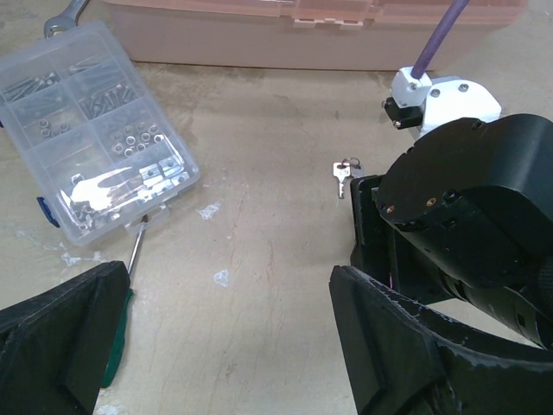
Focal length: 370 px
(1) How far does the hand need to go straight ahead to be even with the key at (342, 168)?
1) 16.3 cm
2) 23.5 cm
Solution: 2
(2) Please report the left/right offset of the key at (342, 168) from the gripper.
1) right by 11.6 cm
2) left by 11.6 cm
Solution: 1
